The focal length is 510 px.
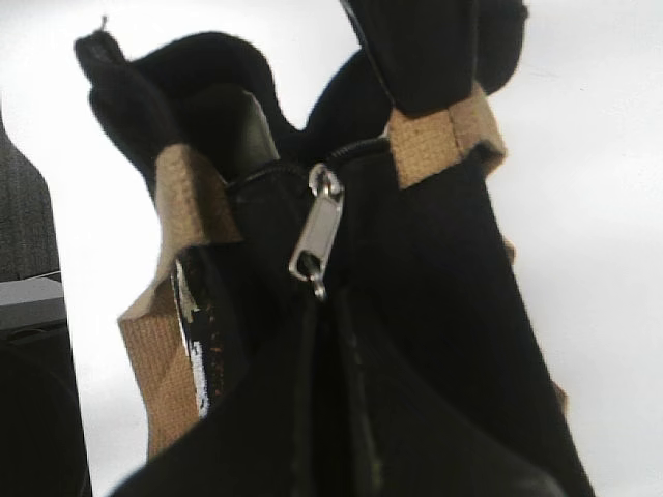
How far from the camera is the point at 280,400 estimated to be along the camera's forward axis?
0.08m

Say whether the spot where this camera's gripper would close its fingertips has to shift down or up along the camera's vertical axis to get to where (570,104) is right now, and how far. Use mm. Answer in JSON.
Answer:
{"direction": "up", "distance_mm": 101}

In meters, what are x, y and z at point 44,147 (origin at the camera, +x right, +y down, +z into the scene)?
(-0.173, -0.049, 0.306)

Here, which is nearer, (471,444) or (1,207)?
(471,444)

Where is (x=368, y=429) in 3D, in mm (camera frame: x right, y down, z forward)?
(5, 27, 68)

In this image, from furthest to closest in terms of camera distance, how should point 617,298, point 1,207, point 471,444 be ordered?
point 1,207
point 617,298
point 471,444

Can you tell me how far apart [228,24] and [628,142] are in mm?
254

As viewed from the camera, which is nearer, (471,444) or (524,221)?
(471,444)

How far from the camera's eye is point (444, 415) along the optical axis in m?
0.07

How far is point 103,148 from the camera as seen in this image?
30.6cm

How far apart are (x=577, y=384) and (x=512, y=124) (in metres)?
0.15

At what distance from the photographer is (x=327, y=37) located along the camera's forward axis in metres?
0.32

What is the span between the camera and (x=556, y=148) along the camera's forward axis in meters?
0.30

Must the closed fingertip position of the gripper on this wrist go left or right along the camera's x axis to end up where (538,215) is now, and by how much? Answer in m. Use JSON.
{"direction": "right", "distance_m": 0.117}

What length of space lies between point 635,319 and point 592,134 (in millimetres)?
109

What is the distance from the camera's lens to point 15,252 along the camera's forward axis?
118.3cm

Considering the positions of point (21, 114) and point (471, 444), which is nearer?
point (471, 444)

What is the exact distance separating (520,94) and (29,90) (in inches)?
11.84

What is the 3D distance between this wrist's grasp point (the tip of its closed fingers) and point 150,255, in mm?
199

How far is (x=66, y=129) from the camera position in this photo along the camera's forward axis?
0.31 metres

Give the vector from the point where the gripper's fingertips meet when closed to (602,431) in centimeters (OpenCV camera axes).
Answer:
(13.8, 7.7, 14.0)

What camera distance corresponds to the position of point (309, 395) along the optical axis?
7.9cm

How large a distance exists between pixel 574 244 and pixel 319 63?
0.18 m

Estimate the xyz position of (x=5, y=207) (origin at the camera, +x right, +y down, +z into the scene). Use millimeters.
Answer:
(-777, -53, 1213)

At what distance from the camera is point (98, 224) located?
294 millimetres

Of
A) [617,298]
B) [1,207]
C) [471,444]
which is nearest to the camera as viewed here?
[471,444]

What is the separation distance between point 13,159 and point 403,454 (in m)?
1.43
